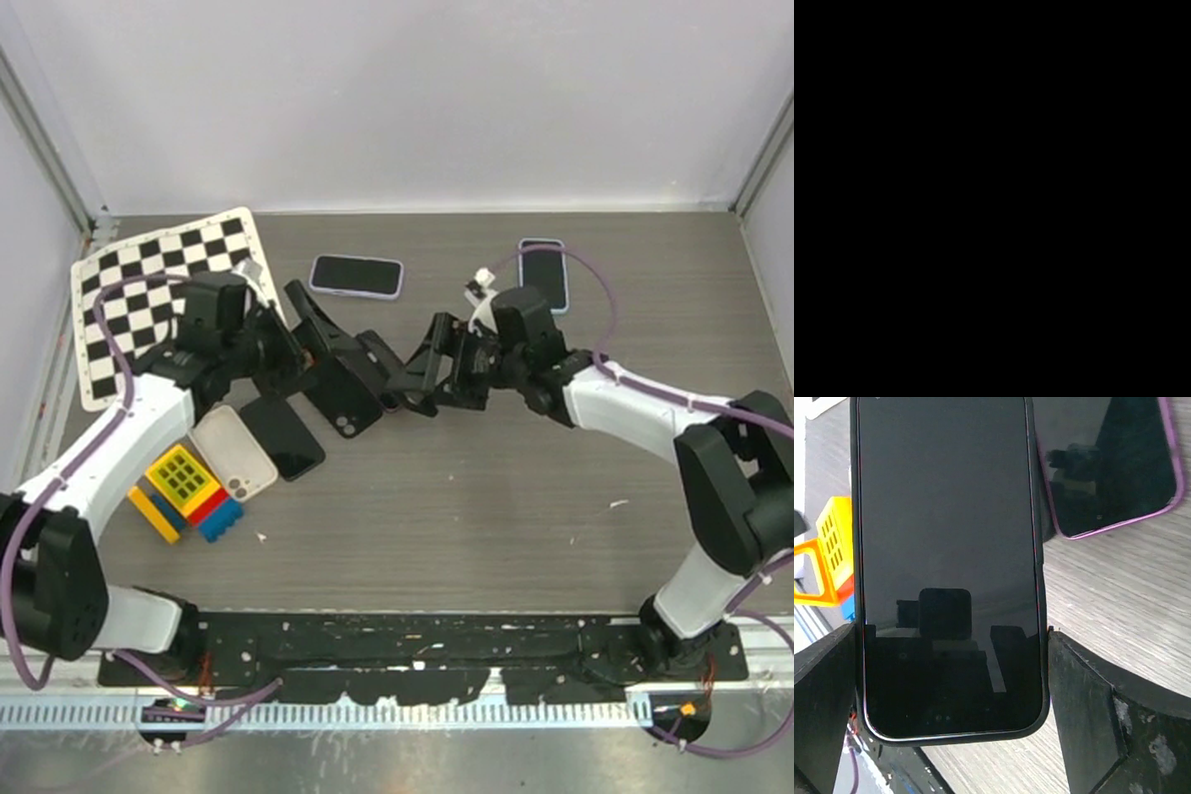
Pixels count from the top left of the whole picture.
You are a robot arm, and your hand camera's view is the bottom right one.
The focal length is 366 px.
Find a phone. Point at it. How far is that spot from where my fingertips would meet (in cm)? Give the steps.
Where the fingertips would meet: pixel (952, 635), depth ≈ 14.9 cm
Phone: pixel (947, 517), depth ≈ 13.9 cm
Forward = object depth - fingertip depth = 13.9 - 14.9 = -1.0 cm
Right of the fingertips ≈ -0.2 cm
Down from the fingertips ≈ -4.6 cm
Total distance = √(forward² + right² + down²) = √((-1.0)² + (-0.2)² + (-4.6)²) = 4.7 cm
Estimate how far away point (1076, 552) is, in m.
0.225
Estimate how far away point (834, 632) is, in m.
0.131
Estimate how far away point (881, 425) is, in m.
0.142
